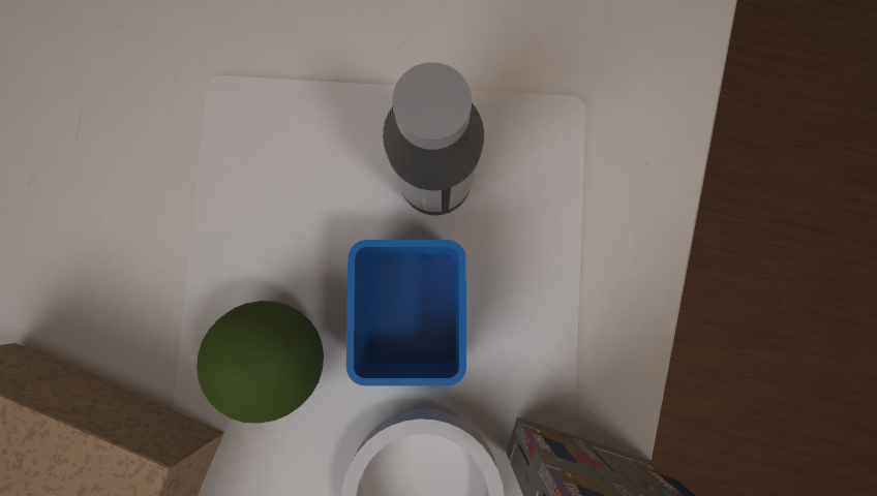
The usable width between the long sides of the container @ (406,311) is 5.4 centimeters.
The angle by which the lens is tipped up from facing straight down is 5 deg.
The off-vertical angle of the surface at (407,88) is 90 deg.
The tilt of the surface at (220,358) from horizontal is 21 deg.
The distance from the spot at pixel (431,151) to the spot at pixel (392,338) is 14.4 centimeters.
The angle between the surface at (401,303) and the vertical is 90 deg.
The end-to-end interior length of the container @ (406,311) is 6.7 centimeters.
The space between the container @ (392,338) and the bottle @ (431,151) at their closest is 2.1 centimeters.
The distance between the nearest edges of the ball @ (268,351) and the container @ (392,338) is 1.8 centimeters.
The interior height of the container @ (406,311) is 5.4 centimeters.
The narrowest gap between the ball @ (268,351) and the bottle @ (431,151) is 9.0 centimeters.
